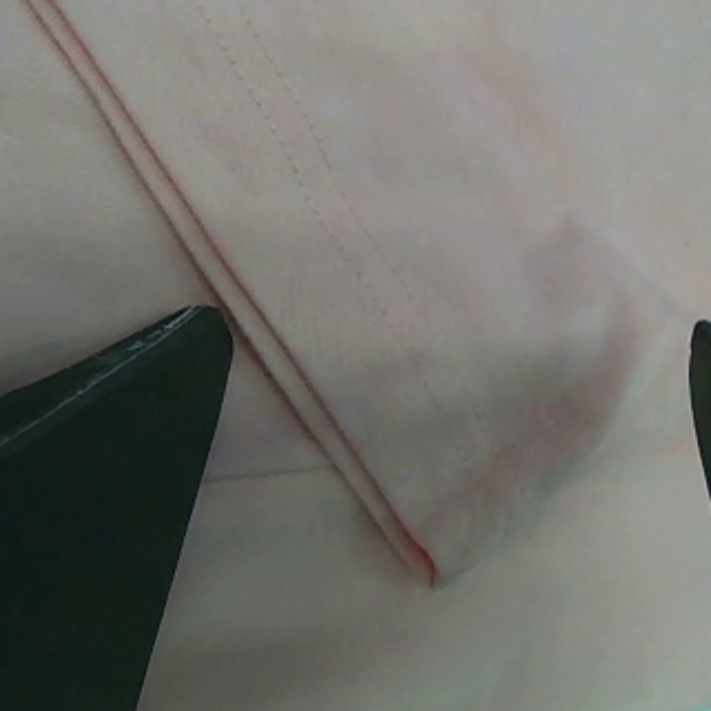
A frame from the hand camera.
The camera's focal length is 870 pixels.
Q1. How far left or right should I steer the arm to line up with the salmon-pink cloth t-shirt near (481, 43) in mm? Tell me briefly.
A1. Roughly 4 millimeters right for the salmon-pink cloth t-shirt.

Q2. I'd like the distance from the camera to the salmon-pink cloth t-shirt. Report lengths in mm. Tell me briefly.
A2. It's roughly 187 millimeters from the lens.

